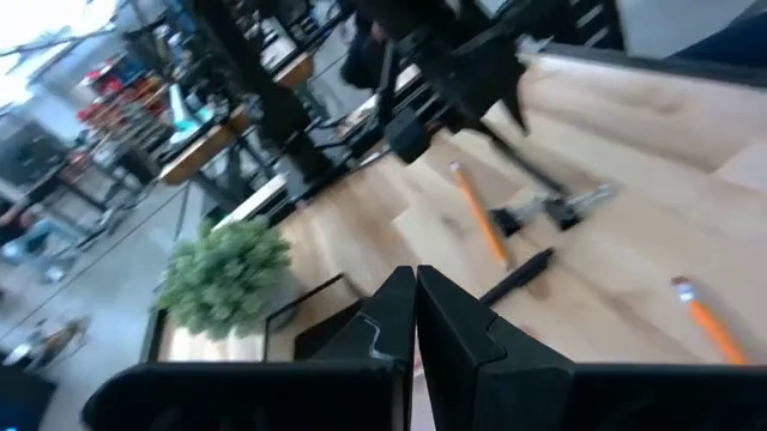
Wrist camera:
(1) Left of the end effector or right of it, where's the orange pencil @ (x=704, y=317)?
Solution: right
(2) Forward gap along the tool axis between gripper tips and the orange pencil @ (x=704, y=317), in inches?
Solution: ~4.2 inches
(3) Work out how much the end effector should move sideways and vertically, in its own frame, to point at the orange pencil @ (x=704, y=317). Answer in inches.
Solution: right by 7.3 inches and down by 3.3 inches
